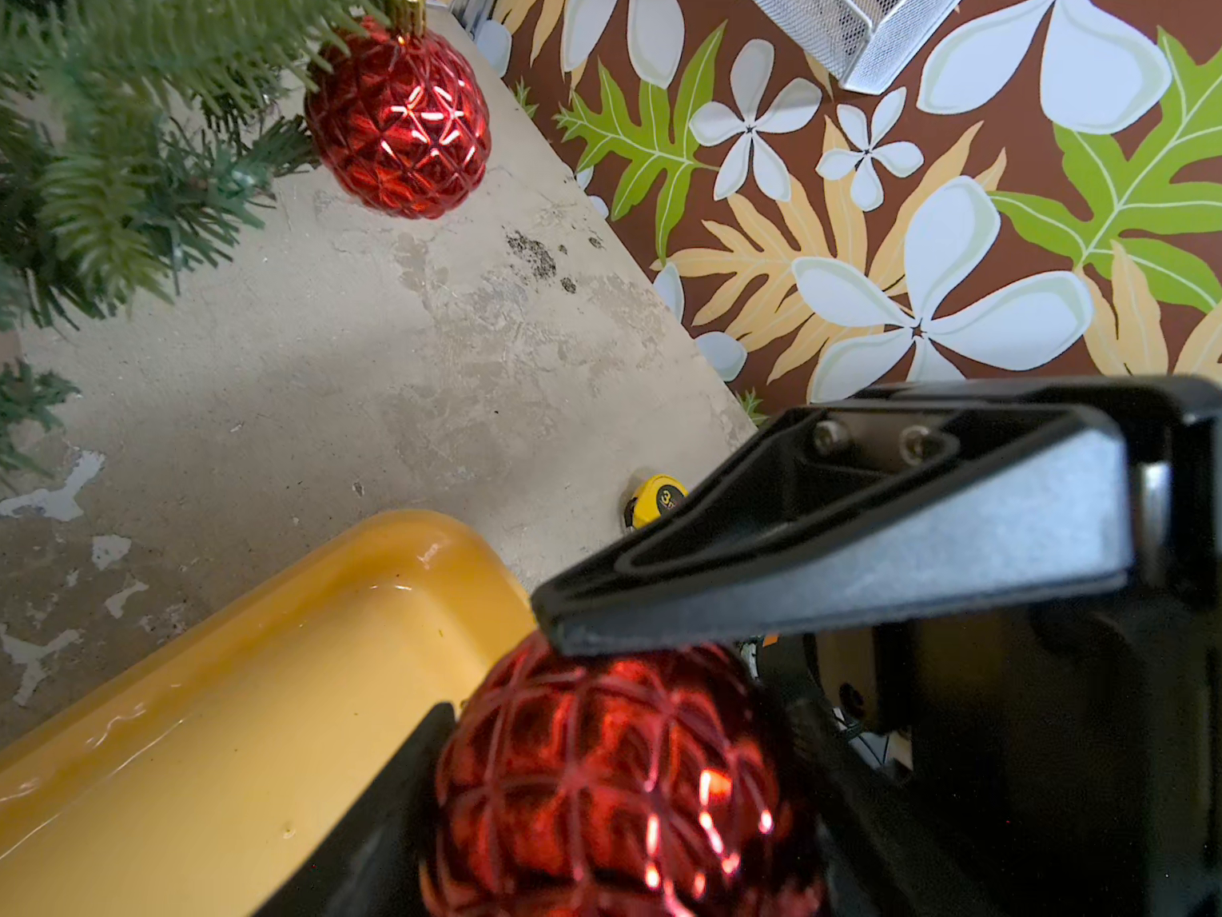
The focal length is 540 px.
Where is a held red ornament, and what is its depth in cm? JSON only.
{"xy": [608, 814], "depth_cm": 6.5}
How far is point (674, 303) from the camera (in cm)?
72.7
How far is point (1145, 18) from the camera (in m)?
0.41
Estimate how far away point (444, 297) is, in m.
0.44
